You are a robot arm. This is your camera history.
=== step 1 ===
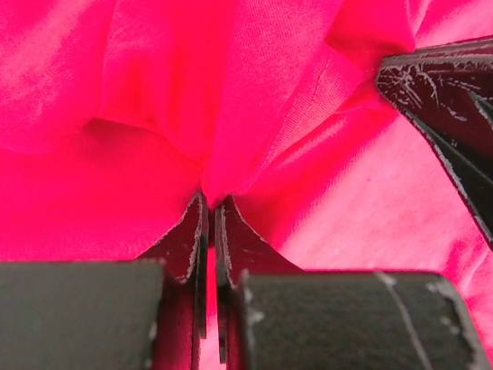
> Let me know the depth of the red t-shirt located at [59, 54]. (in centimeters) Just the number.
11.4
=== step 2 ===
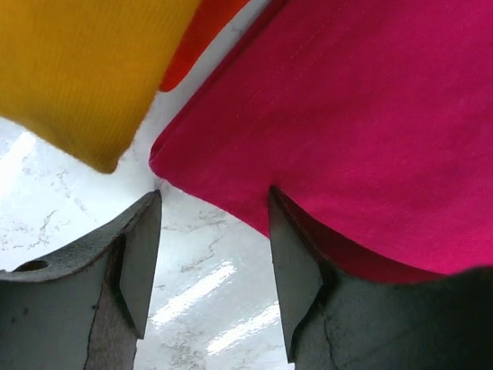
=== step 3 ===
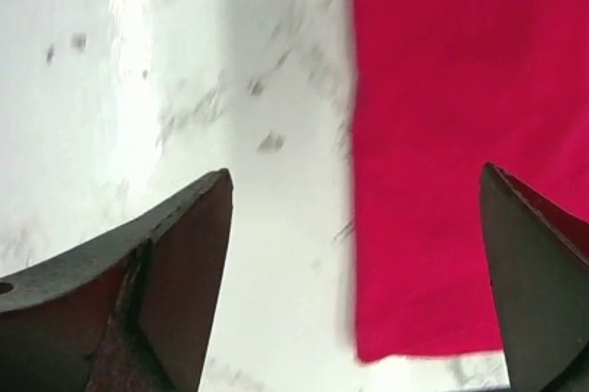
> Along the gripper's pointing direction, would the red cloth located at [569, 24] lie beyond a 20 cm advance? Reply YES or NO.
NO
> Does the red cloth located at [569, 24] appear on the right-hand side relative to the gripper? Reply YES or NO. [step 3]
YES
